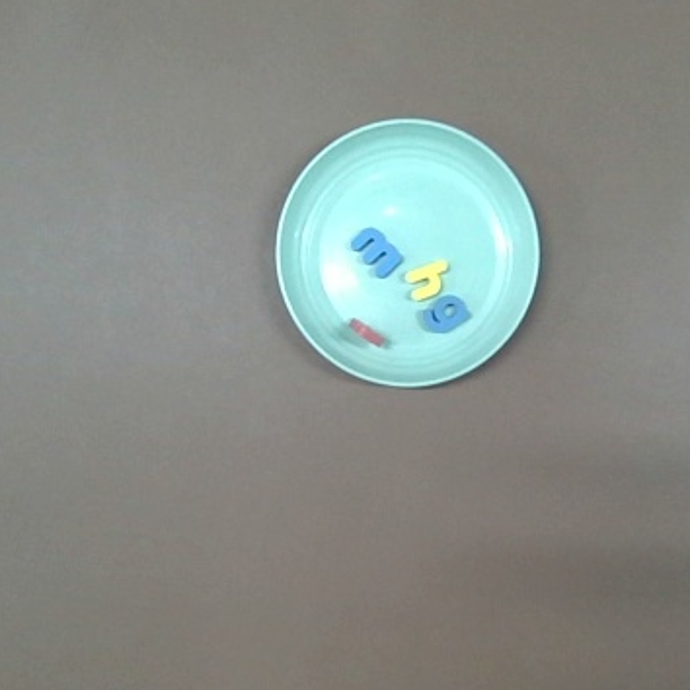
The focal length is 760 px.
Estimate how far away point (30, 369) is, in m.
0.60
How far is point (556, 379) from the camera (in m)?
0.61
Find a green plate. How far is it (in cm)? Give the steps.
Location: (423, 184)
Edges: (314, 159), (501, 346)
Size in the image = sqrt((501 - 314)^2 + (346 - 159)^2) = 264 px
Physical size: about 20.0 cm
Distance = focal length * physical size / size in the image = 760 * 20.0 / 264 = 57.6 cm
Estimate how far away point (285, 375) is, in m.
0.61
